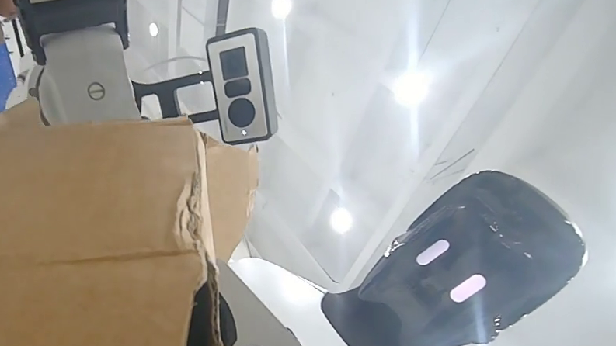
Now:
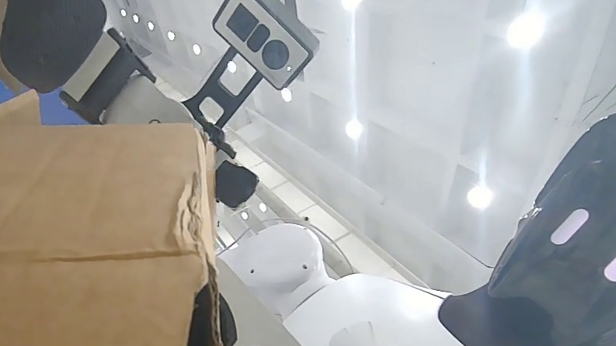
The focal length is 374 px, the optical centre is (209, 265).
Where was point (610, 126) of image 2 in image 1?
[477, 181]
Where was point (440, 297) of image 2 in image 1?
[321, 291]
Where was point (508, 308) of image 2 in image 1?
[370, 310]
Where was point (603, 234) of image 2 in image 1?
[449, 266]
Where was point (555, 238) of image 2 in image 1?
[419, 259]
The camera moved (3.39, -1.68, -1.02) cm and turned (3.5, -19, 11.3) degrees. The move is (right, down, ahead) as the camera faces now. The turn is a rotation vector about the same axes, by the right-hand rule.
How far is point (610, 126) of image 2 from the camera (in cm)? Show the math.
Same point in image 1: (477, 181)
Lens distortion: too large to triangulate
Depth by eye ≈ 29.1 cm
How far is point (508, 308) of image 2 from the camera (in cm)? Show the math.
Same point in image 1: (370, 310)
Lens distortion: too large to triangulate
Depth by eye ≈ 36.0 cm
